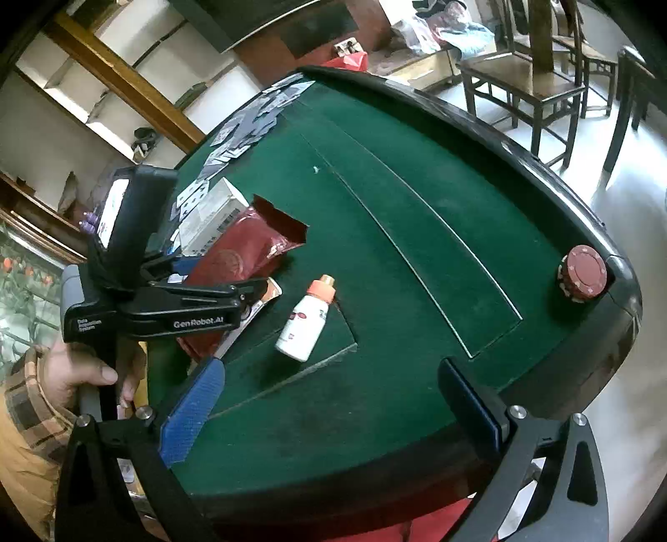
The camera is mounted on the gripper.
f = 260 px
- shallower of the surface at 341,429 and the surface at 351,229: the surface at 341,429
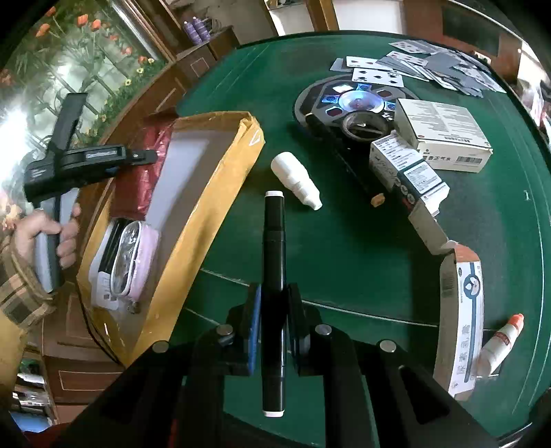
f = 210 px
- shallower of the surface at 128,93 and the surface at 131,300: the surface at 131,300
